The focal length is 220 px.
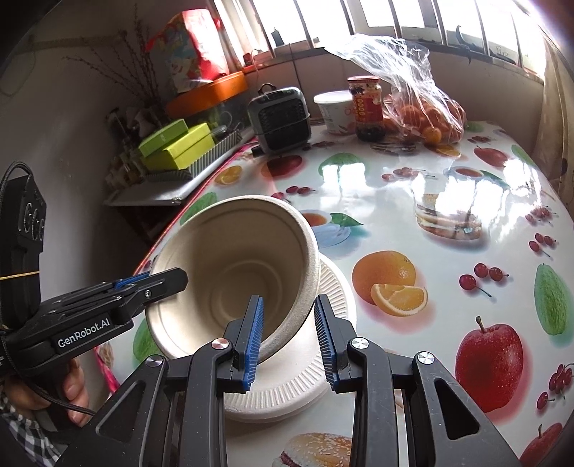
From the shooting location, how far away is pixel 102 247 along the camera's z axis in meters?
0.823

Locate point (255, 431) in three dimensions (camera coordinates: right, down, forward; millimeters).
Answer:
(-25, 154, 133)

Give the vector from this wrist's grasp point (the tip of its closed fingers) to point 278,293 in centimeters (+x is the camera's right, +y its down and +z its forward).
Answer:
(-0.7, 0.1, 3.5)

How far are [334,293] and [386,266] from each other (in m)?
0.068

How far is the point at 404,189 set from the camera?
10.70 inches

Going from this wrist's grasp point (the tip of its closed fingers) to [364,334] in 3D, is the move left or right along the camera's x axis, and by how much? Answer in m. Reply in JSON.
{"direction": "right", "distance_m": 0.065}

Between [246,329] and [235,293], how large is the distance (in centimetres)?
9.4

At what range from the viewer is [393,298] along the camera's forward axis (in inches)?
7.15

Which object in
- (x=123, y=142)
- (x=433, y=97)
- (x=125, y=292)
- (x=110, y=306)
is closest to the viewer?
(x=110, y=306)

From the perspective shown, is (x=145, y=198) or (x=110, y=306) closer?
(x=110, y=306)

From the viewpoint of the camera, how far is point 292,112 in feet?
1.251

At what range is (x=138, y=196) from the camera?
0.628m

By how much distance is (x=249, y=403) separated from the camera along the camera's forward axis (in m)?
0.129

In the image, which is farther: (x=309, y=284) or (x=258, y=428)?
(x=258, y=428)

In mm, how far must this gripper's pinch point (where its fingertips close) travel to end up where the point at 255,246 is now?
68

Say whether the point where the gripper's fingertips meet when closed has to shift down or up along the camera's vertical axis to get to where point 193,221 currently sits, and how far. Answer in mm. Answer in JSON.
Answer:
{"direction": "up", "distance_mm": 56}

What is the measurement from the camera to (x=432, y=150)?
1.052ft

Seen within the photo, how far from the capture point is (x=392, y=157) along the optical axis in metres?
0.332

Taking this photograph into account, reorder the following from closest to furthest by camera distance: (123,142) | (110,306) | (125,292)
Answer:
(110,306) → (125,292) → (123,142)

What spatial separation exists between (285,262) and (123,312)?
0.115 metres

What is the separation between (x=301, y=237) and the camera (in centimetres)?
13.6

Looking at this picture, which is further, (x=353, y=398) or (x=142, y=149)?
(x=142, y=149)

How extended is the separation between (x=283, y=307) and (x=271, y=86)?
446mm

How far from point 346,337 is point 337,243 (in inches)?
6.62

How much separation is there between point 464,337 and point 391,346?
0.229ft

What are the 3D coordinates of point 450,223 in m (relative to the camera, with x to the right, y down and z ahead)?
(0.197, -0.025, 0.212)

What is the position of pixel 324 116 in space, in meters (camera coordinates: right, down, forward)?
(0.086, -0.288, 0.437)
